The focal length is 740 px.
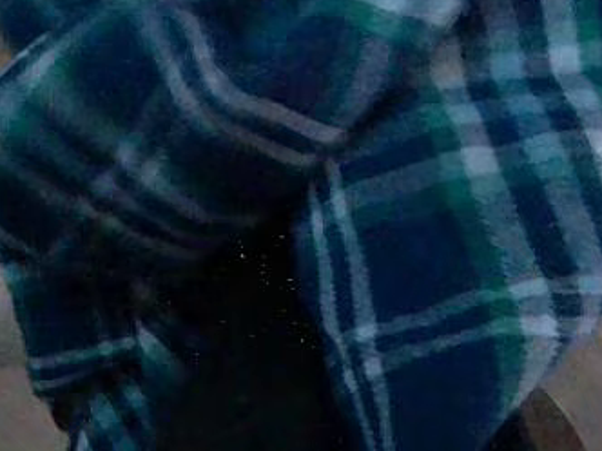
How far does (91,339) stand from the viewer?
0.297 feet

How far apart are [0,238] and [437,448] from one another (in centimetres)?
5.3

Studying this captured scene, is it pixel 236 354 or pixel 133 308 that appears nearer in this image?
pixel 236 354

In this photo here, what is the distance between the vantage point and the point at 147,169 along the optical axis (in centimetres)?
7.1

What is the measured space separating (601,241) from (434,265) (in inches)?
0.61

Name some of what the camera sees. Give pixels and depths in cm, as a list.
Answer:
- plaid shirt (434, 201): 6.6 cm

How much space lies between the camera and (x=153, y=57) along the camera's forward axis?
7.0 centimetres

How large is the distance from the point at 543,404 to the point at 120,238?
45 millimetres

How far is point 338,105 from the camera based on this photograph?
6.7 centimetres

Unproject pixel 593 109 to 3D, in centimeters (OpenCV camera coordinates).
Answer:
(2.8, -1.1, 7.0)

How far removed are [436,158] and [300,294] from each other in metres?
0.018

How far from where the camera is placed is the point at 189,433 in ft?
0.199

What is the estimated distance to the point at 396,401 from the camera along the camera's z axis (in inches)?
2.41

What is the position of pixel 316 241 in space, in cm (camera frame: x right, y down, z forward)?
(0.1, 0.2, 6.8)

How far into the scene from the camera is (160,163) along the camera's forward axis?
0.071m

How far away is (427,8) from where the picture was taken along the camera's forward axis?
0.218ft

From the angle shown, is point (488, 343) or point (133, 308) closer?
point (488, 343)
